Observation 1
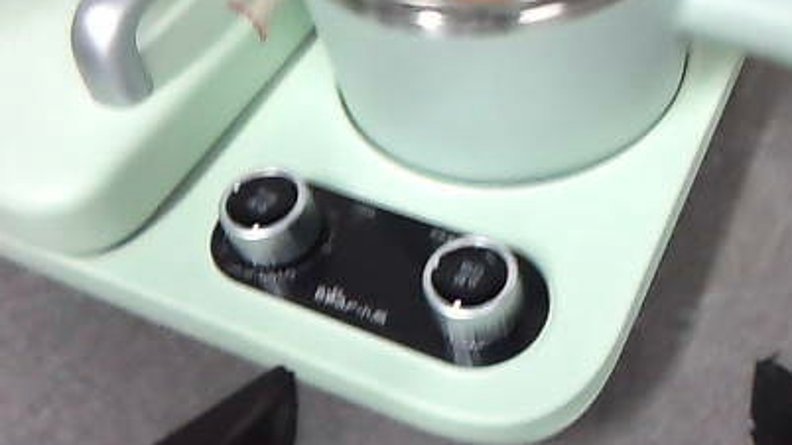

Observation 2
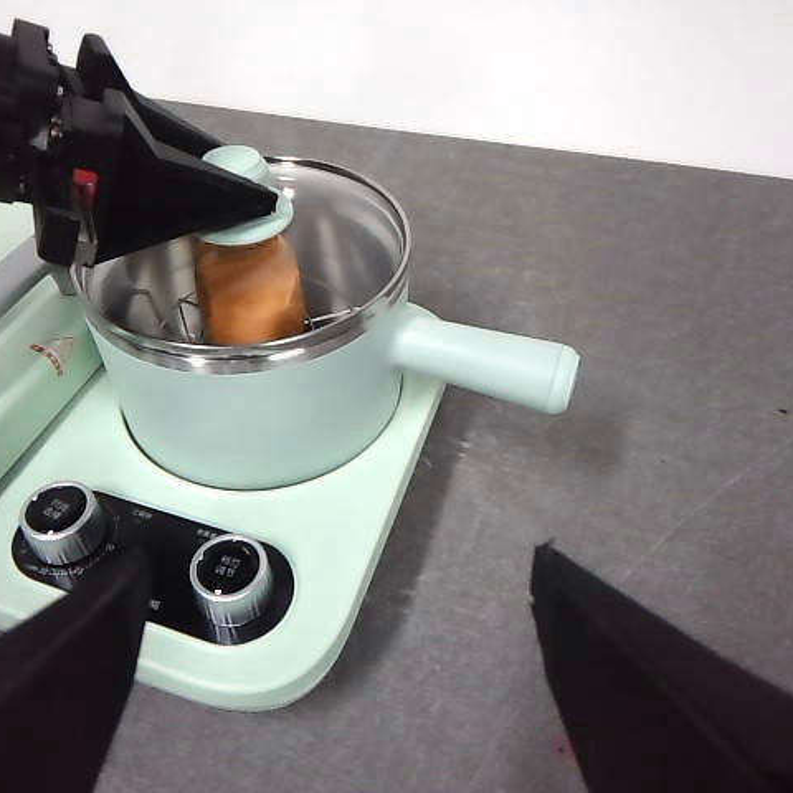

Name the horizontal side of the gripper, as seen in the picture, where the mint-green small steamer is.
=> Left
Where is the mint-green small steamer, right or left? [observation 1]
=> Right
